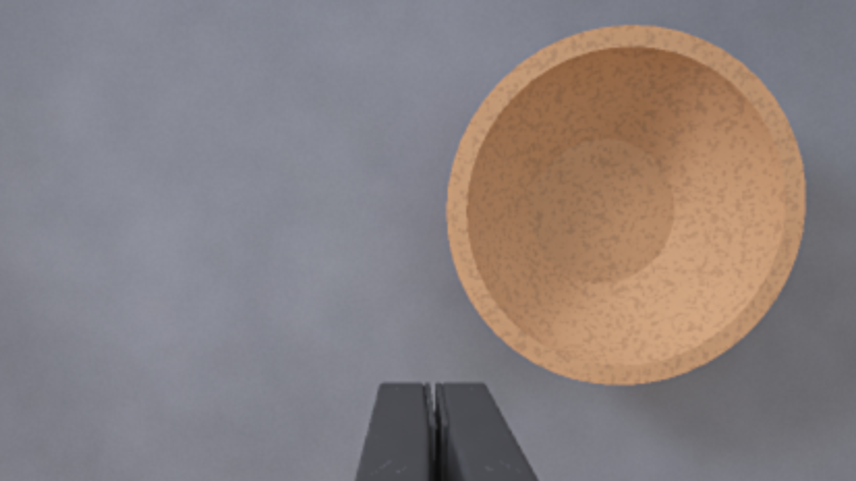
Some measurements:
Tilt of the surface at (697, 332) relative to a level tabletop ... 57 degrees
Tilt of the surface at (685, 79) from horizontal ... 52 degrees
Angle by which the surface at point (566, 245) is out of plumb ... 90 degrees
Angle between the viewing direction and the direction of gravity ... 2 degrees
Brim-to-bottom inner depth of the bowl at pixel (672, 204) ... 2.0 cm
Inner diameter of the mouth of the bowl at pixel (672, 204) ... 7.9 cm
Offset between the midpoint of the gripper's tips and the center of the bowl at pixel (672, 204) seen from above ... 6.6 cm
